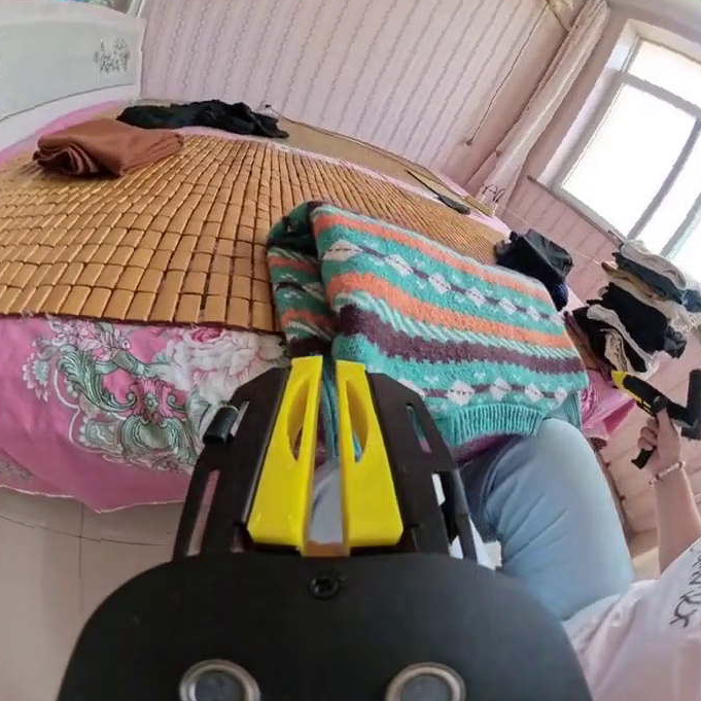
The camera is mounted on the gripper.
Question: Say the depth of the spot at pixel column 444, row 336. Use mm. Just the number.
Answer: 333

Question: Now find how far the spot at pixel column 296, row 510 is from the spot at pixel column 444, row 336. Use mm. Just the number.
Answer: 302

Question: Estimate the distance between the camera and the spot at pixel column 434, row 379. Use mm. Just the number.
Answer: 304

